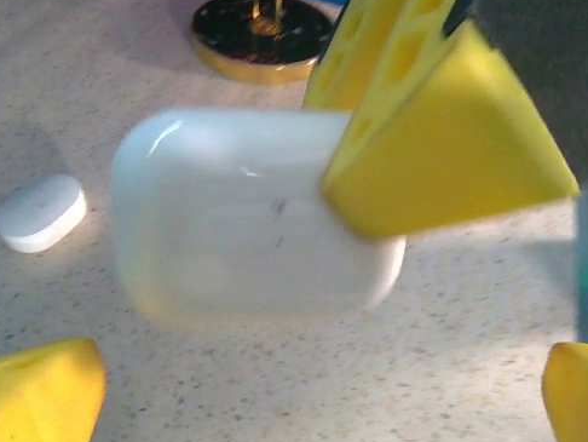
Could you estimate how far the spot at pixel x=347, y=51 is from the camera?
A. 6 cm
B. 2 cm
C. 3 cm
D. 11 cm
D

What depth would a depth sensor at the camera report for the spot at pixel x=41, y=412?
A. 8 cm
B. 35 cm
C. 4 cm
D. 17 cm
A

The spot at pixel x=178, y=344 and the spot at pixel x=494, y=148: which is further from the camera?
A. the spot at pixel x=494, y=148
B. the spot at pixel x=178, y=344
B

